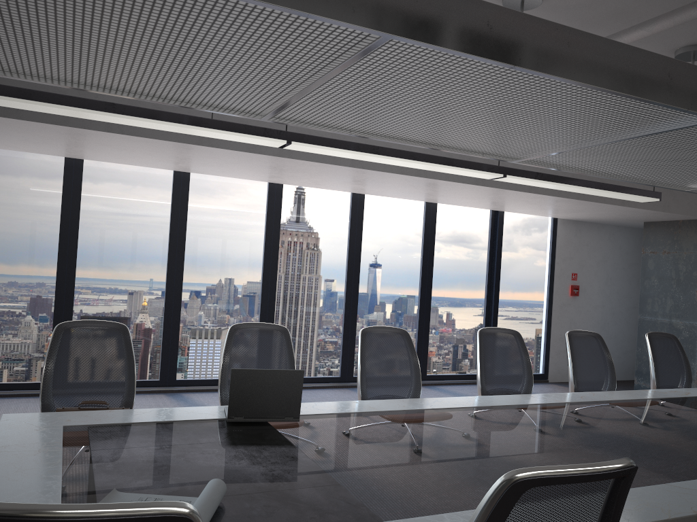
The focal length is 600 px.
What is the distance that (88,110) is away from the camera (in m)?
3.87

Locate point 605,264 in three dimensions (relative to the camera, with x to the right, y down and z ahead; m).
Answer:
(4.19, 0.06, 9.85)

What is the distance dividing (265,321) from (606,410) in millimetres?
4499

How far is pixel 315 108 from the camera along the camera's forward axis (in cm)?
289

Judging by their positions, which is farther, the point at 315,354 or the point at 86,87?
the point at 315,354

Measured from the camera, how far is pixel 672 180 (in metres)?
4.18

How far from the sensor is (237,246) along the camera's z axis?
24.1 ft

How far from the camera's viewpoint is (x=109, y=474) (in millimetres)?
2209

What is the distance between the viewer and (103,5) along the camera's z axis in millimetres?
1847

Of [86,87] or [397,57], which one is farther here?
[86,87]

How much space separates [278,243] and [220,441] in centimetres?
498

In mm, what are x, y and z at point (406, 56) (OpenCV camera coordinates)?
(204, -719, 2114)

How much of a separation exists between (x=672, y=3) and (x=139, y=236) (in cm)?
555

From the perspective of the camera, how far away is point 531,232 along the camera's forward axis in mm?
9224

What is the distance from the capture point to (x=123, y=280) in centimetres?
682

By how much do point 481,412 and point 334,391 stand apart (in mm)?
4215

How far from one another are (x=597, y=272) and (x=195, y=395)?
6.58 meters

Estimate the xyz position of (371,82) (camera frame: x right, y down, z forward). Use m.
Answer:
(0.09, -0.72, 2.44)

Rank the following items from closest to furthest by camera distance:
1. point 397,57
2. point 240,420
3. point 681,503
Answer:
1. point 397,57
2. point 681,503
3. point 240,420

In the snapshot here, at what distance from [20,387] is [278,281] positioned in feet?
10.0

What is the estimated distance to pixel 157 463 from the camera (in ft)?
7.76

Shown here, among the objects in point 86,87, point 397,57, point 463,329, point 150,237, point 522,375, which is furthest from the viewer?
point 463,329

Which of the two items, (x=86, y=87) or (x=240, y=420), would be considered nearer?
(x=86, y=87)
